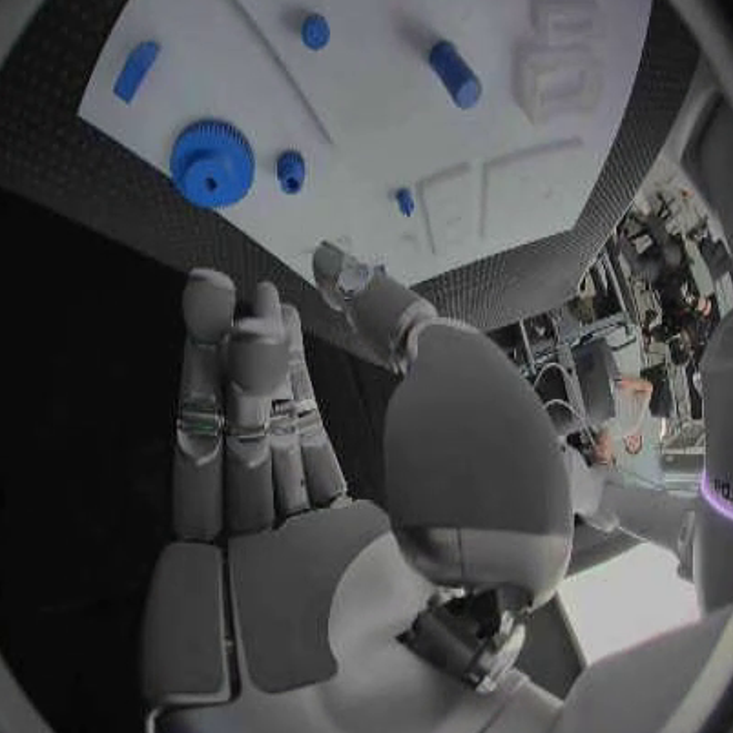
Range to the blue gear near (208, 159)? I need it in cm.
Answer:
11.4 cm
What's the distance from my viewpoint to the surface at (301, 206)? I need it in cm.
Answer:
20.0 cm
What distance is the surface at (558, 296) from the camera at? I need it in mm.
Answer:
516 mm
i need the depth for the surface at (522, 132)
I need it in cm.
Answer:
14.8 cm
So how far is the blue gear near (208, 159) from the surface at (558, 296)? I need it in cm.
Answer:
71.9 cm
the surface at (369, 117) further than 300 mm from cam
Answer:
No
